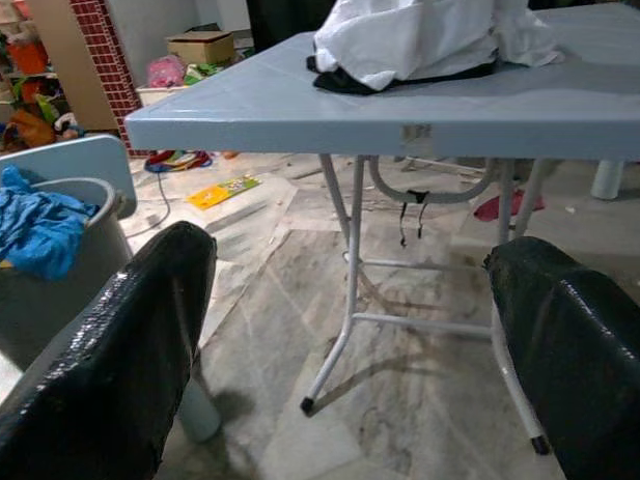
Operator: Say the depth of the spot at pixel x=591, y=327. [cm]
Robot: About 6.7 cm.
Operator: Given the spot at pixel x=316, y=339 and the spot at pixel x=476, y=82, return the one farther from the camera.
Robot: The spot at pixel x=316, y=339.
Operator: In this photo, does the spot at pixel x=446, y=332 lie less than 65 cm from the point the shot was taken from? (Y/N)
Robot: N.
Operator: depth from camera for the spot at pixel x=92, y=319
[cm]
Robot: About 6.2 cm.
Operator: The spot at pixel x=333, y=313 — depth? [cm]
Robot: About 118.8 cm.
